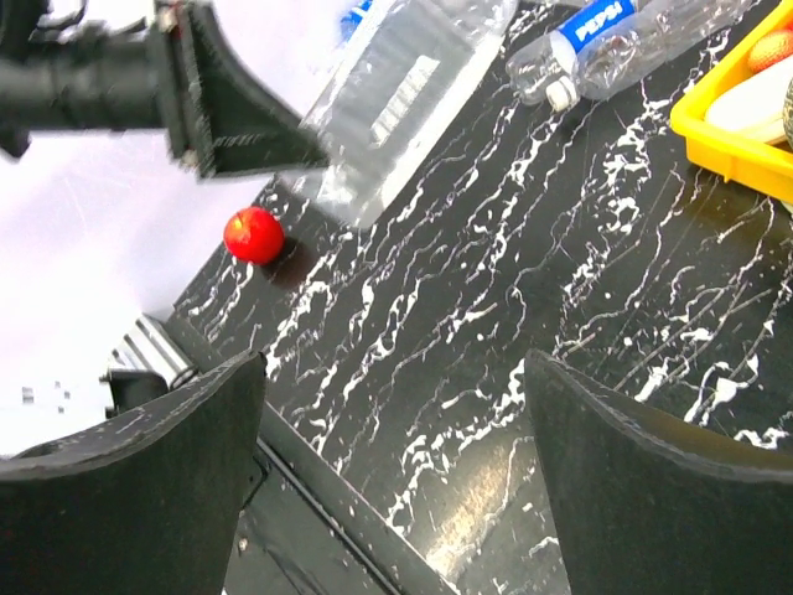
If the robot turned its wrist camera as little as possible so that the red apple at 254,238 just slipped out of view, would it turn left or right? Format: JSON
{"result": "right"}
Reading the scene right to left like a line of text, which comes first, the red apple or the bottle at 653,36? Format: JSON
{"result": "the bottle"}
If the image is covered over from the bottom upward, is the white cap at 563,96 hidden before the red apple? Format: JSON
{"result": "no"}
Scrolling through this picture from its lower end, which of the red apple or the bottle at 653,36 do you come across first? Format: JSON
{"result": "the red apple"}
